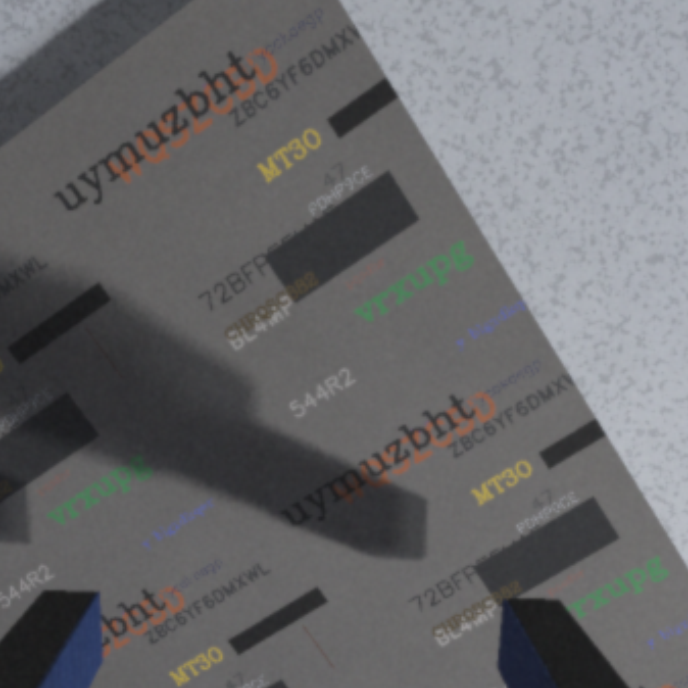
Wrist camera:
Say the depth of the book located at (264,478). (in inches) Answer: 5.3 in
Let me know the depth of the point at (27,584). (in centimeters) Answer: 13.6 cm
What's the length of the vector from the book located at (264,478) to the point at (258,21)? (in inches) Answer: 3.6 in
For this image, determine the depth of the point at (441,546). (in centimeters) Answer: 13.7 cm
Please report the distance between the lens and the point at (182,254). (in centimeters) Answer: 12.7 cm
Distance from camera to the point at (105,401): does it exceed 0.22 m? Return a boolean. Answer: False
